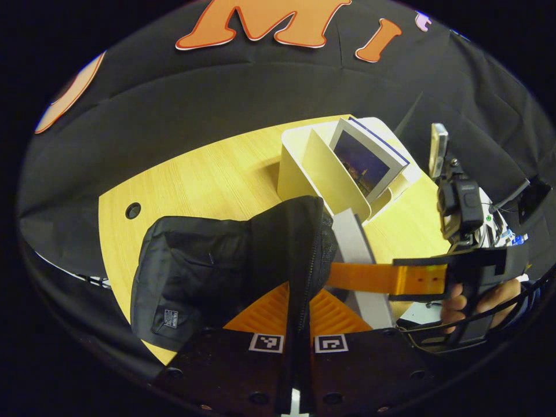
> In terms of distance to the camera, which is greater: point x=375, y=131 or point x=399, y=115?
Point x=399, y=115
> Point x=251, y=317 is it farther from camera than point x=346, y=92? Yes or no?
No
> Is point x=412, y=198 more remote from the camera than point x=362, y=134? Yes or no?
Yes
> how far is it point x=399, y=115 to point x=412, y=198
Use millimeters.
417 millimeters
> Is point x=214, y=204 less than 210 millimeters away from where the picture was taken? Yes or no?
No
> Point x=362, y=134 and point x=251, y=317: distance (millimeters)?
360 millimeters
